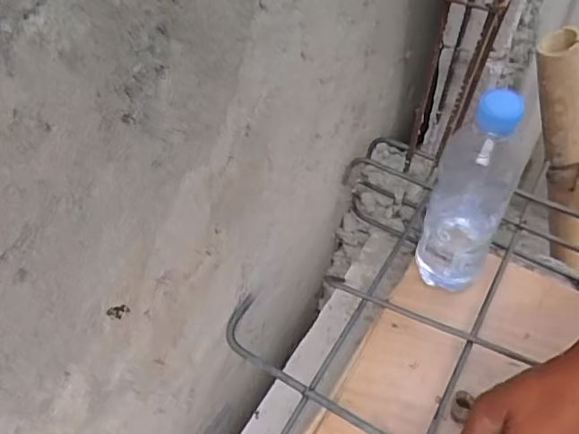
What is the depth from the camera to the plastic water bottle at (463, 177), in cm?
49.3
